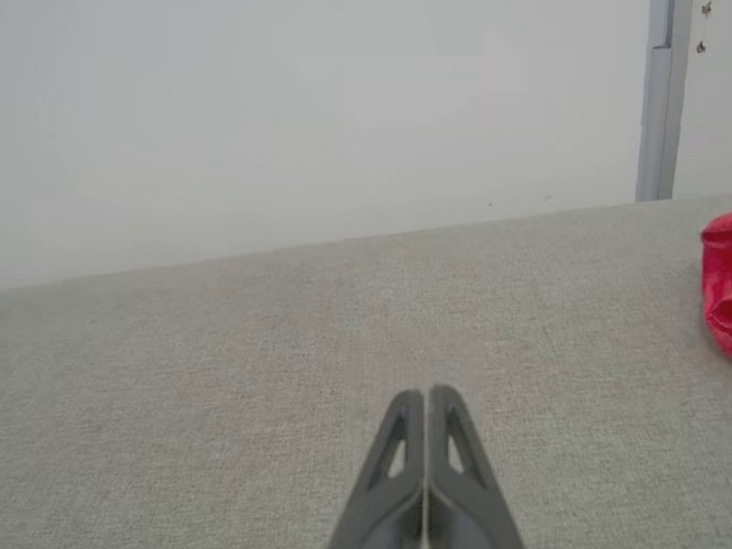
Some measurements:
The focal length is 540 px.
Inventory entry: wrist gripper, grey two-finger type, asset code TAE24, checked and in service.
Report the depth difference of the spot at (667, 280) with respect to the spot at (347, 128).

-11.8 inches.

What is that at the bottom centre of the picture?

It's the pair of grey fingers of the gripper.

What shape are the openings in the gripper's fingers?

Roughly triangular

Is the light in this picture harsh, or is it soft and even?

The light is soft and fairly even, with no harsh shadows.

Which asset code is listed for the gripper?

TAE24

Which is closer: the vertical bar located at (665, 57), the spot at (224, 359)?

The spot at (224, 359).

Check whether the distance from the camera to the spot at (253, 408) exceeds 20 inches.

Nope.

